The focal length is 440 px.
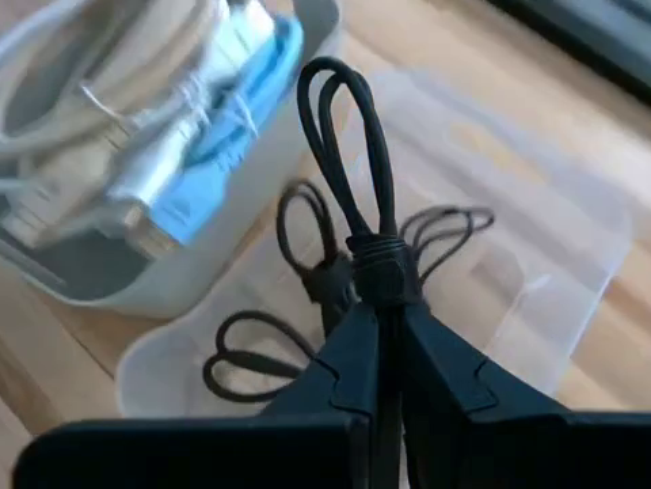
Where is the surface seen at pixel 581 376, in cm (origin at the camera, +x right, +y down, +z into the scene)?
(14.3, 7.4, 23.7)

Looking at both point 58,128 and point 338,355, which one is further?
point 58,128

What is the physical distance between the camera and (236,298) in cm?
25.7

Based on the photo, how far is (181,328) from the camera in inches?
9.96

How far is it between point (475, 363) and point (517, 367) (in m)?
0.194

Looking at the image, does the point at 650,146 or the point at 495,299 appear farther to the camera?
the point at 650,146

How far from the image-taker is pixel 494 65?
314 millimetres

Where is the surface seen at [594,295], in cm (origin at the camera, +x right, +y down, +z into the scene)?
(16.1, 3.0, 25.3)

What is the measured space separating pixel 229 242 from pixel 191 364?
0.230 ft

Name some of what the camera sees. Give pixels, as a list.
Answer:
- black cable [349,163]

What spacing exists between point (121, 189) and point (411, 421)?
0.132 metres

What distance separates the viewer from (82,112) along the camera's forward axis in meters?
0.166

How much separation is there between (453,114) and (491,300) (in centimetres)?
13.1

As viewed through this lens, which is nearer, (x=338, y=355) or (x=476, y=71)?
(x=338, y=355)

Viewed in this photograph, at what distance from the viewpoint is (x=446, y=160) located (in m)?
0.287

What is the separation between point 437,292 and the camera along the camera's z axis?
25.6cm

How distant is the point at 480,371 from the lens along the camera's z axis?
69 mm

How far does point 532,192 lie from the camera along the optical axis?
0.278 meters
